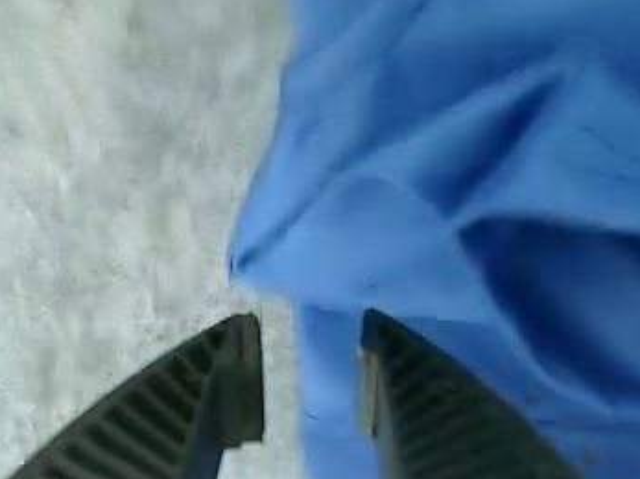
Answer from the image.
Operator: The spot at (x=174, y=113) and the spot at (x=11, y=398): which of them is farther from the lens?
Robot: the spot at (x=11, y=398)
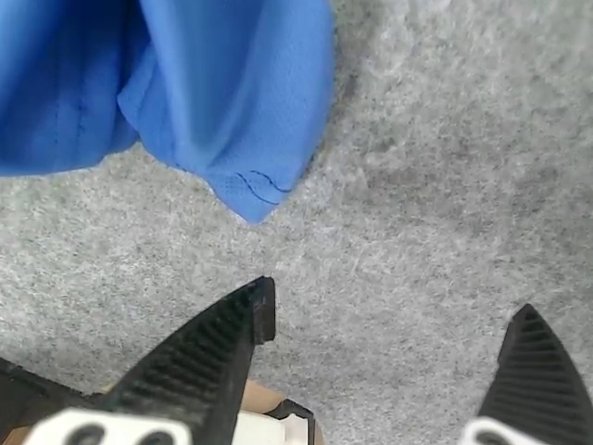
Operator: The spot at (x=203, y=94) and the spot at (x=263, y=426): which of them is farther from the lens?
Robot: the spot at (x=263, y=426)
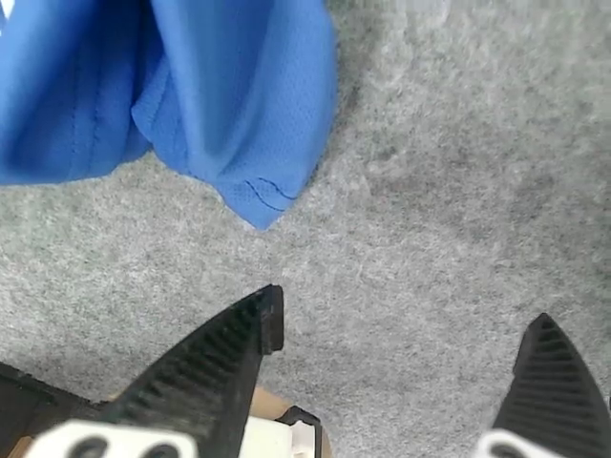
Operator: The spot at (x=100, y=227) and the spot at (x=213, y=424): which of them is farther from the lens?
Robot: the spot at (x=100, y=227)
